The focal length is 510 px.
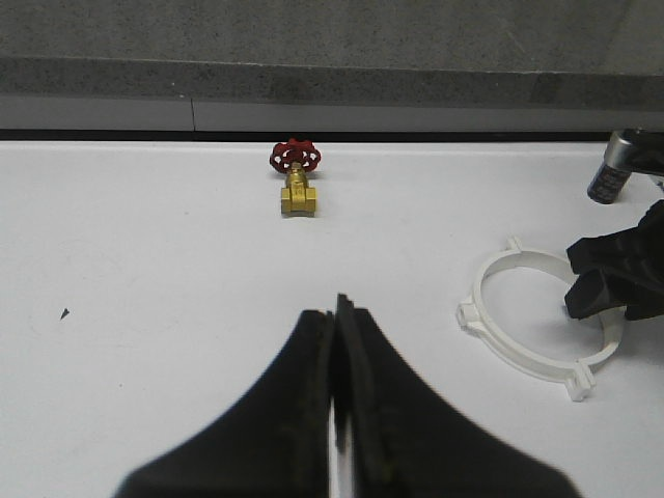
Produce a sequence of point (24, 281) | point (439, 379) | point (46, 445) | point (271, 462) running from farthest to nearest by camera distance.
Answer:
point (24, 281) → point (439, 379) → point (46, 445) → point (271, 462)

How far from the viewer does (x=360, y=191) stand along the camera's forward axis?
20.93 inches

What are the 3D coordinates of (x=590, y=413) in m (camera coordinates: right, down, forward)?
(0.186, 0.135, 0.370)

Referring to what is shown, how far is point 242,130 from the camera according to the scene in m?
0.573

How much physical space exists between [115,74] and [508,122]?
43.2 cm

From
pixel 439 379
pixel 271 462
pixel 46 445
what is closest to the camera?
pixel 271 462

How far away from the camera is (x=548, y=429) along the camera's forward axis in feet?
1.179

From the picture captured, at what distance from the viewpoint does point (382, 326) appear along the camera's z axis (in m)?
0.413

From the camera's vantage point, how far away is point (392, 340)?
404 mm

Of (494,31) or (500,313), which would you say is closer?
(500,313)

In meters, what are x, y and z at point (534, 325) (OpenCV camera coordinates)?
(0.168, 0.082, 0.425)

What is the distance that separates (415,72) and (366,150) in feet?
0.337

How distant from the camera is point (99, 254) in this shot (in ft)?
1.453

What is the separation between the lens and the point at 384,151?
583 millimetres

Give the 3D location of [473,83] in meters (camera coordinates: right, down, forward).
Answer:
(0.150, -0.152, 0.546)

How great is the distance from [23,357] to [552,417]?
382mm

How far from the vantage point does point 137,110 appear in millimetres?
541

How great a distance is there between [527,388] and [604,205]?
0.839ft

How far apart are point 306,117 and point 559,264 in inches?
11.83

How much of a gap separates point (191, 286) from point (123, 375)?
8.8cm

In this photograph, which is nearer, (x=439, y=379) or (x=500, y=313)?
(x=439, y=379)

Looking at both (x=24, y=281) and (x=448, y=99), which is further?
(x=448, y=99)

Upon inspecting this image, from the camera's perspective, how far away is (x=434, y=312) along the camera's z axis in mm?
427
